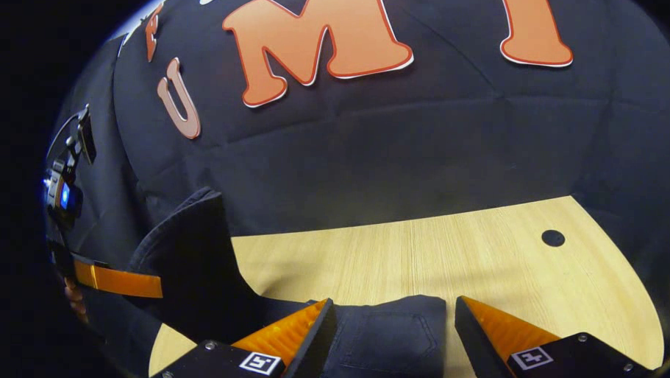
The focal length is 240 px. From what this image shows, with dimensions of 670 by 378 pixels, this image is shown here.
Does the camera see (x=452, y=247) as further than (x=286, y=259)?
No

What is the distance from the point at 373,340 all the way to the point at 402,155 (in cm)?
33.9

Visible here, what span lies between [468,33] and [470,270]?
439mm

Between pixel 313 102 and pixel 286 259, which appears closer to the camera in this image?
pixel 313 102

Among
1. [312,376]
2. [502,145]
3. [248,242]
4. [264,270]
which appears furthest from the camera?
[248,242]

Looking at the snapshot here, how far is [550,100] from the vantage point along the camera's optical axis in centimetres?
24.7

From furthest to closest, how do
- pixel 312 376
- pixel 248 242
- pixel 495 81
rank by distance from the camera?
pixel 248 242
pixel 495 81
pixel 312 376

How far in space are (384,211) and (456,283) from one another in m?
0.230

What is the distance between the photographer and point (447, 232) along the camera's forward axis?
16.68 inches

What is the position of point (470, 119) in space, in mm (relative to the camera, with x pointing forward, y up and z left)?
(323, 135, -213)

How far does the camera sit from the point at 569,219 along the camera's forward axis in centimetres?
31.5

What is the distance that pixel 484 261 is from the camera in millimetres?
324

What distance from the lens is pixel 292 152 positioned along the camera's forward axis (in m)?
0.445

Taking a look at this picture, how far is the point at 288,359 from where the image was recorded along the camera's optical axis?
76mm

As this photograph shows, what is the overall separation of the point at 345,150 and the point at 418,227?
23.4cm

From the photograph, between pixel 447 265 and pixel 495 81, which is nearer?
pixel 495 81

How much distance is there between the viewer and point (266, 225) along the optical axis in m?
0.605

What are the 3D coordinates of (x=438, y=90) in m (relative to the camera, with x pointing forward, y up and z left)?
(0.309, 0.178, -0.150)

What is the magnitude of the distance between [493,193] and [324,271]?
15.18 inches

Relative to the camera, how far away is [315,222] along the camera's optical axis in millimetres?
547

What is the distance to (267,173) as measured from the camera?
0.495 m

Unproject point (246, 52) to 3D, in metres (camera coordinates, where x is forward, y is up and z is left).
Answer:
(0.335, 0.275, 0.176)

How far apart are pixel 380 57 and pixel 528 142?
309mm
